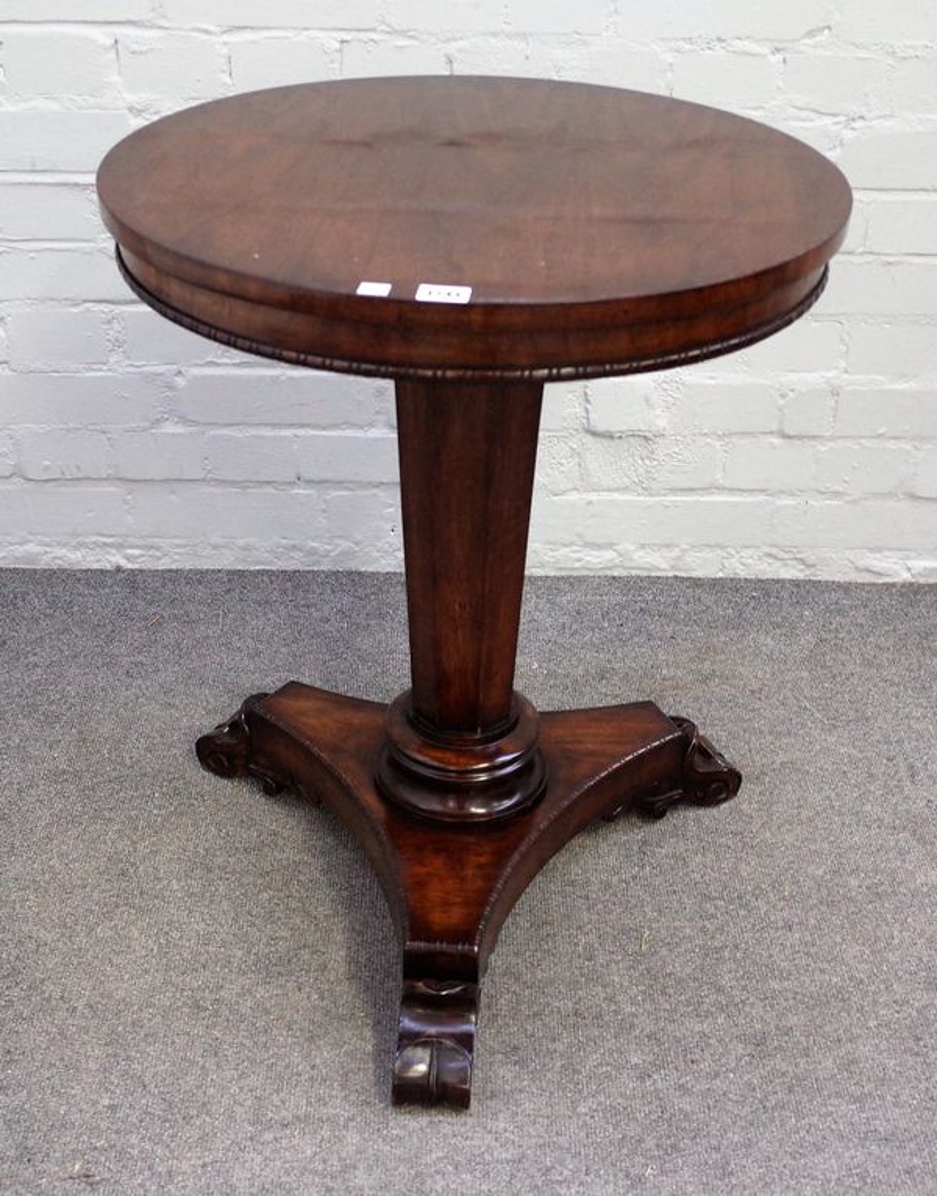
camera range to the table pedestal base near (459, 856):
1.89 m.
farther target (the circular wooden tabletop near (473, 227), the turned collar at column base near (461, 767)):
The turned collar at column base.
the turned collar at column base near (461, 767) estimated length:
0.16 m.
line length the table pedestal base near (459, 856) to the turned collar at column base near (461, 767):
0.09 m.
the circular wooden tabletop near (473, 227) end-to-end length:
0.55 m.
